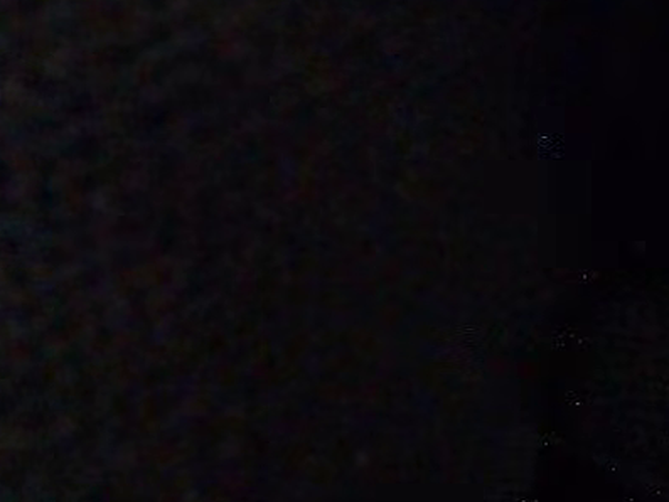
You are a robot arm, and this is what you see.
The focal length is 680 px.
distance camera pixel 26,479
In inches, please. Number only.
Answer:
2.8
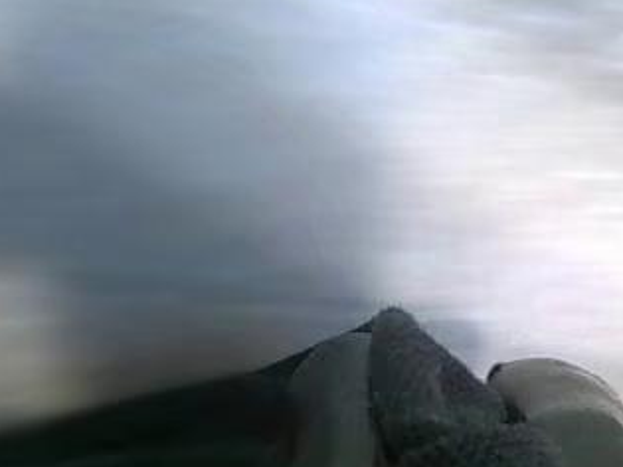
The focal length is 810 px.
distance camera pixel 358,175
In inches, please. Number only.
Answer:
4.7
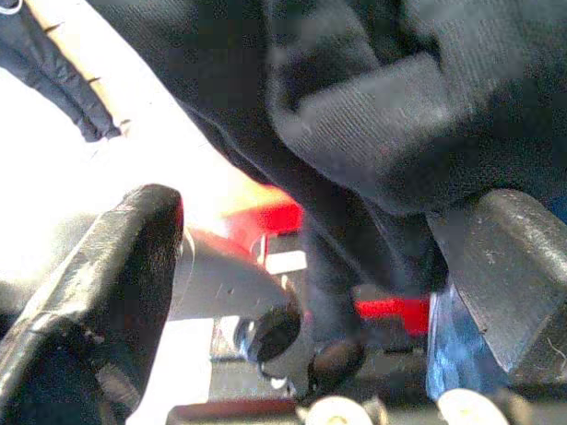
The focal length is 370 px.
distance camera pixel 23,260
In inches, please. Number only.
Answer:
7.2
